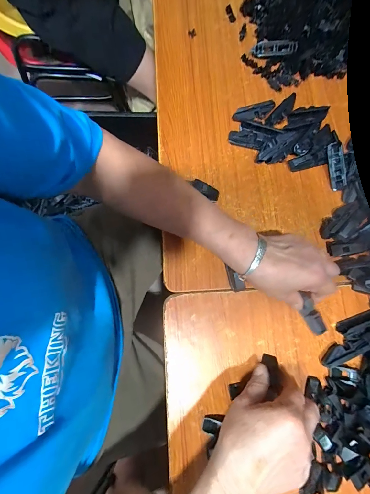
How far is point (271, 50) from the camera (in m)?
0.438
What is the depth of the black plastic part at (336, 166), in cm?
39.2
